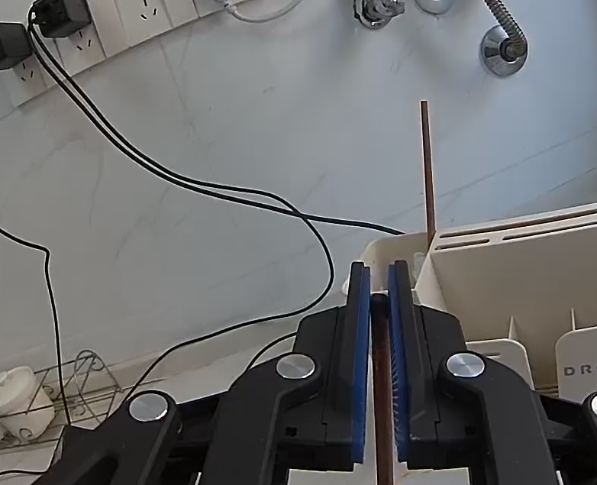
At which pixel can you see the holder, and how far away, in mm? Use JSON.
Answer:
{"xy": [538, 282], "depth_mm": 297}

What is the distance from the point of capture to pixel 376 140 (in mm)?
536

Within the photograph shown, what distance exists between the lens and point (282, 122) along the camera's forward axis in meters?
0.52

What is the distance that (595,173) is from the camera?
57.5 cm

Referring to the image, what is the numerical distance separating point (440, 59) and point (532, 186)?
0.22 m

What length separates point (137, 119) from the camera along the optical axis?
1.659 feet

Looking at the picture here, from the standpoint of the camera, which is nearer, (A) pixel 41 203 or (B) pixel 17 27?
(B) pixel 17 27

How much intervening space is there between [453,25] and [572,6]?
0.18 metres

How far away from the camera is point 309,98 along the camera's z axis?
51.1cm

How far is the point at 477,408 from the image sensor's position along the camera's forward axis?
7.1 cm

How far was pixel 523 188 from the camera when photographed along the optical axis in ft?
1.89

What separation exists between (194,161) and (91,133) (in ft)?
0.43

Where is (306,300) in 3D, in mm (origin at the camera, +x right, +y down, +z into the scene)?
(9, 76, 610)

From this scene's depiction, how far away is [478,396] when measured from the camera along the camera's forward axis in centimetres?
7.2

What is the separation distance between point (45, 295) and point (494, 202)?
0.62 m

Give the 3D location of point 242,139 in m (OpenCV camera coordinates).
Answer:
(-0.065, -0.115, 0.524)

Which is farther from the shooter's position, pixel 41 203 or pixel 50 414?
pixel 50 414

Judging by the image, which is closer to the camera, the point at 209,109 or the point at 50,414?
the point at 209,109
